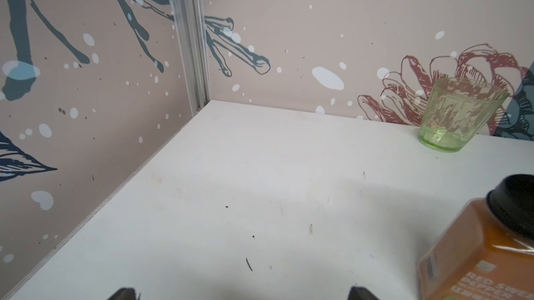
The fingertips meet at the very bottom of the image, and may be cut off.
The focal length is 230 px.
<question>What's the straight-line gap from fingertip to the orange spice jar at pixel (496, 261)?
Options: 104 mm | 149 mm</question>
<answer>149 mm</answer>
